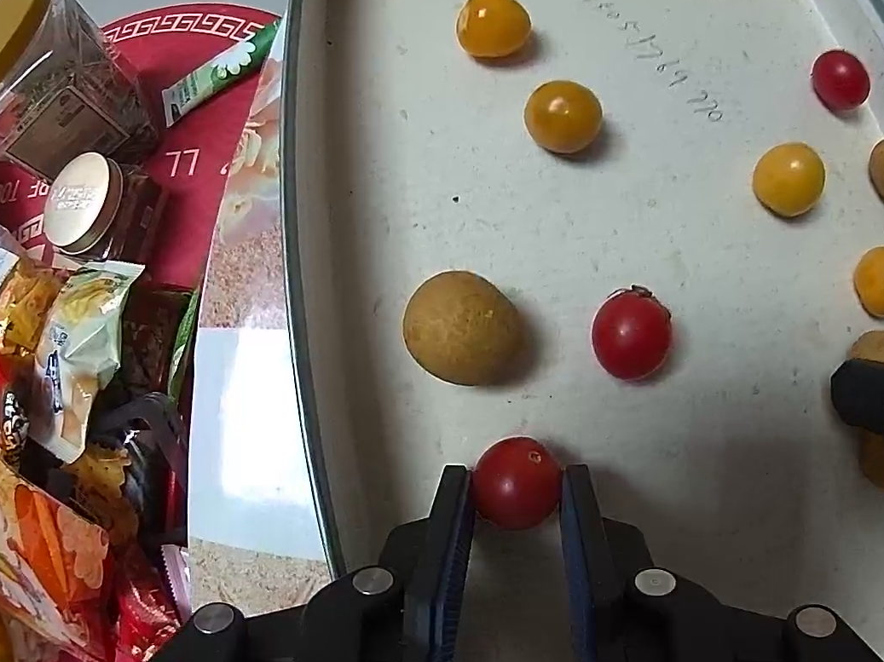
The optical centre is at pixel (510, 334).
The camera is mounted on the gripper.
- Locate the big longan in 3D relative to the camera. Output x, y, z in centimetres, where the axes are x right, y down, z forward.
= (-1.2, -0.4, 11.4)
